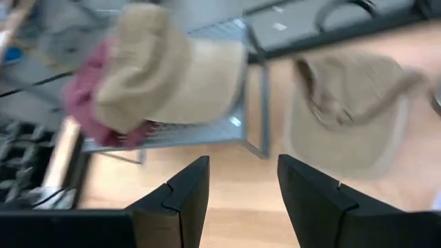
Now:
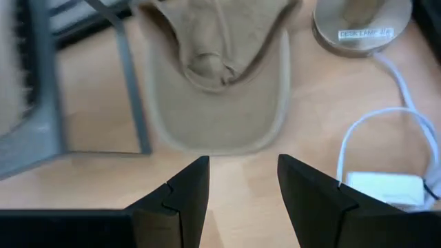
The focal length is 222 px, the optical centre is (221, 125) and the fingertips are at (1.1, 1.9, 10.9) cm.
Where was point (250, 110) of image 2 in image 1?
[359, 147]
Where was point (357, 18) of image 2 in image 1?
out of view
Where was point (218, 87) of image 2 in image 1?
[334, 123]
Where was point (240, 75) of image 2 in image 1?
[356, 120]
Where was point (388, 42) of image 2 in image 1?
out of view
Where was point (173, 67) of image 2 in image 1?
[305, 102]
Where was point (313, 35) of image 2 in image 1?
[432, 103]
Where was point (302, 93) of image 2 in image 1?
[412, 145]
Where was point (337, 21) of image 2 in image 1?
out of view
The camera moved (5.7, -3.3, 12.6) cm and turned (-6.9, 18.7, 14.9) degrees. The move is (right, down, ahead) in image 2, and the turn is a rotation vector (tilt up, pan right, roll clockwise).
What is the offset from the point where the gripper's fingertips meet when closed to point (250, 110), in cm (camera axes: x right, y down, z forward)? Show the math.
Match in image 1: (359, 147)
Lens distortion: small, but there's too little parallax to triangulate reliably
Depth by eye ≈ 27.7 cm
Right of the camera = (x − centre x) × depth / focal length = (250 − 221) × 27.7 / 222 = 3.6 cm
Down from the camera = (y − centre y) × depth / focal length = (110 − 125) × 27.7 / 222 = -1.9 cm
Offset = (right, down, depth) − fingertips = (3.6, -1.9, 27.7) − (1.1, 1.9, 10.9) = (2.5, -3.8, 16.8) cm
If I closed now, would that point be between the fingertips? no
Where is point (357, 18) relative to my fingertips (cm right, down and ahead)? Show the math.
Match in image 1: out of view, so can't triangulate
Depth by eye ≈ 23.7 cm
Right of the camera ≈ 14.7 cm
Down from the camera ≈ -11.5 cm
Offset = (right, down, depth) − fingertips = (14.7, -11.5, 23.7) − (1.1, 1.9, 10.9) = (13.6, -13.4, 12.8) cm
If I closed now, would that point be between the fingertips? no
